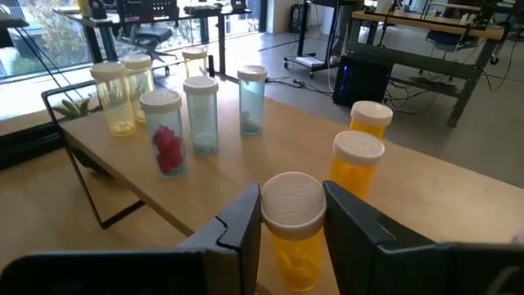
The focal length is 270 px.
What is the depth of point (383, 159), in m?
0.236
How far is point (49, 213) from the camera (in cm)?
34.4
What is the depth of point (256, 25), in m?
4.827
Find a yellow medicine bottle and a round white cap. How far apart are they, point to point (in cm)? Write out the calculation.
Yellow medicine bottle: pixel (293, 197), depth ≈ 9.9 cm
Round white cap: pixel (372, 113), depth ≈ 17.4 cm
Gap across the image ≈ 7.2 cm
Depth gap = 17.4 - 9.9 = 7.5 cm
Straight-line distance = sqrt(gap across the image^2 + depth gap^2) = sqrt(7.2^2 + 7.5^2) = 10.4 cm
